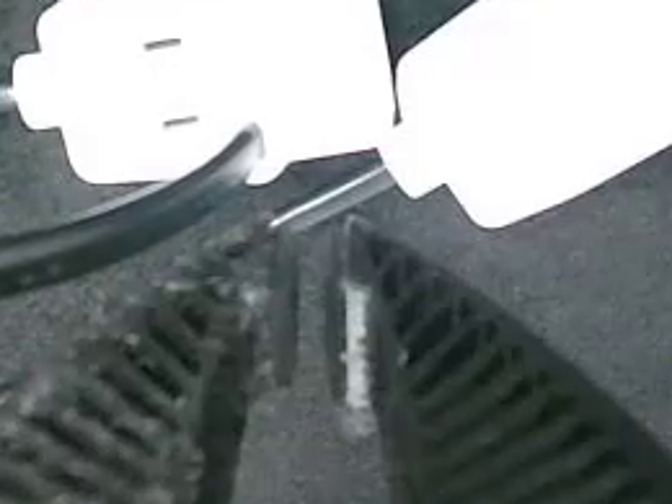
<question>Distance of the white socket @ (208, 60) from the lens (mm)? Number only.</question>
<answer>169</answer>
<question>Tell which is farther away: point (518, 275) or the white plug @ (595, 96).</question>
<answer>point (518, 275)</answer>
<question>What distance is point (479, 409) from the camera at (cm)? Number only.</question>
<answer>10.7</answer>
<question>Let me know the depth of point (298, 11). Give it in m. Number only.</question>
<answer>0.168</answer>
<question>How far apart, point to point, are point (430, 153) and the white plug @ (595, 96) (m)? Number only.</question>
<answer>0.027</answer>
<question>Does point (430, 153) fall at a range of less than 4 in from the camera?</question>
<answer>No</answer>
